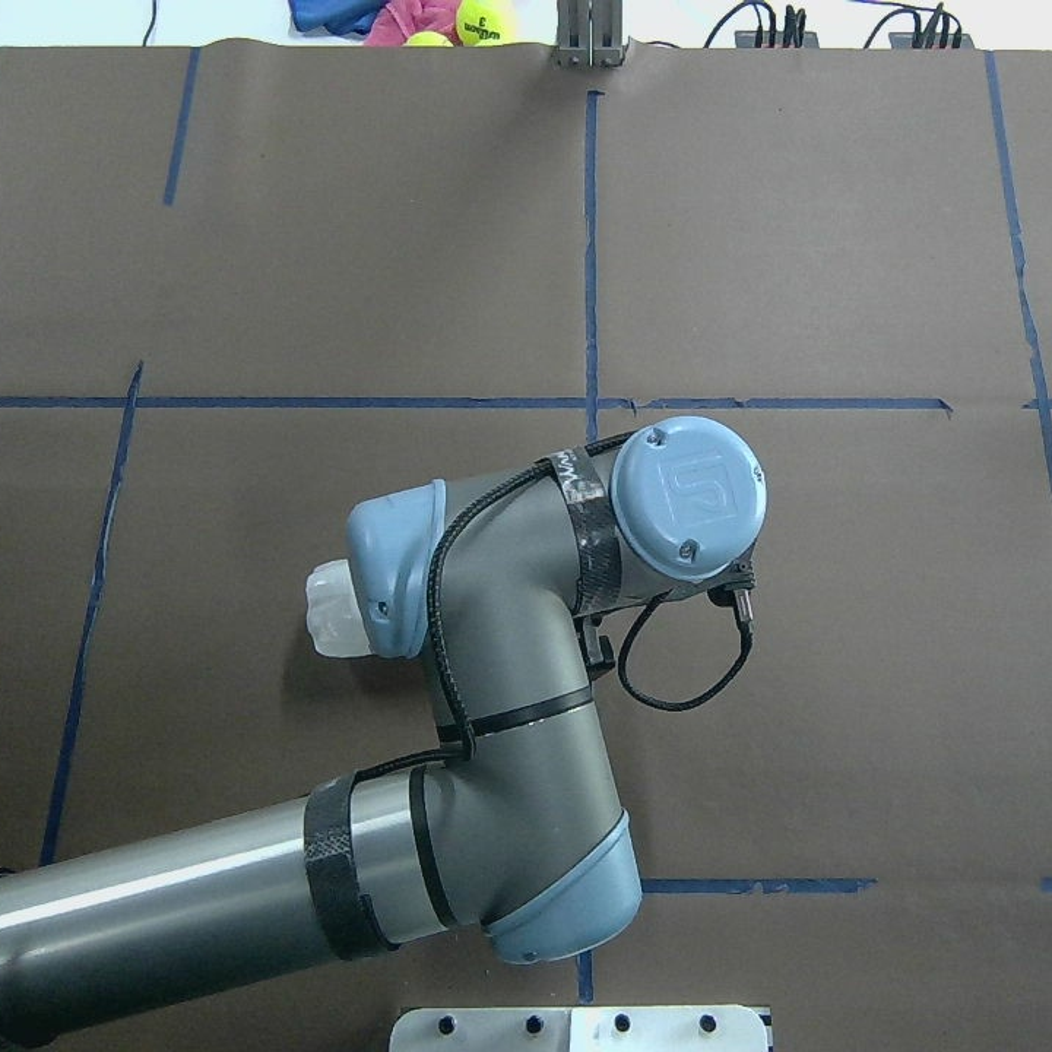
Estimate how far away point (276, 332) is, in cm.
92.7
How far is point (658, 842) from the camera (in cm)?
76.6
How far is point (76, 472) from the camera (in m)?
0.867
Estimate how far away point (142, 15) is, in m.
1.194
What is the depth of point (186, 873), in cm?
44.6
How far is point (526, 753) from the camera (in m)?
0.450
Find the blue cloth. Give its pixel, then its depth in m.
(351, 18), 1.171 m
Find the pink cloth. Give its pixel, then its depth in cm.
(399, 19), 115.9 cm
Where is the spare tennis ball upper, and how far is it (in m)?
(478, 22), 1.124 m
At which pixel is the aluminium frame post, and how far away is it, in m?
(588, 32), 0.990 m
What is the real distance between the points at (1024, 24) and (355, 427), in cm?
91.6
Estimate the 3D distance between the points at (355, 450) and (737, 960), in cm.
51.3
